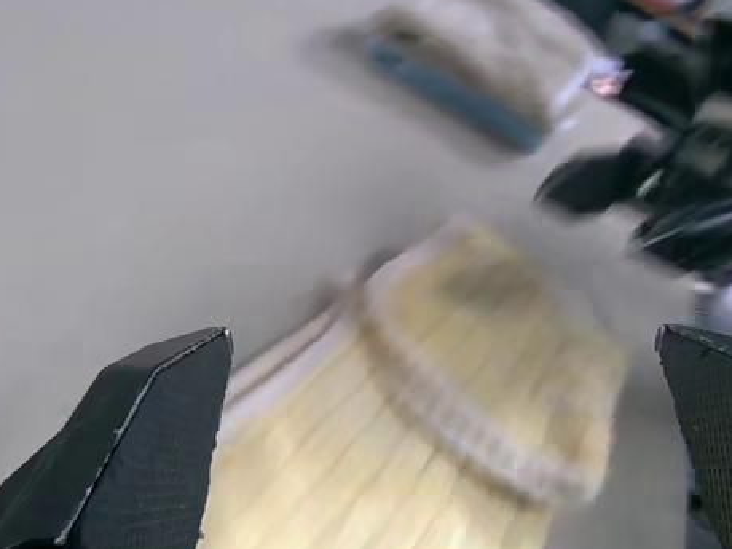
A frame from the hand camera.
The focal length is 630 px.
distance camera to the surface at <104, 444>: 0.064 m
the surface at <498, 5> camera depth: 0.502 m
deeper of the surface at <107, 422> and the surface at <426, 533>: the surface at <426, 533>
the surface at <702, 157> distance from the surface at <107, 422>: 0.261 m
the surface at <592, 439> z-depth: 0.256 m
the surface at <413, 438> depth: 0.231 m
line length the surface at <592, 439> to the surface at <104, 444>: 0.233 m
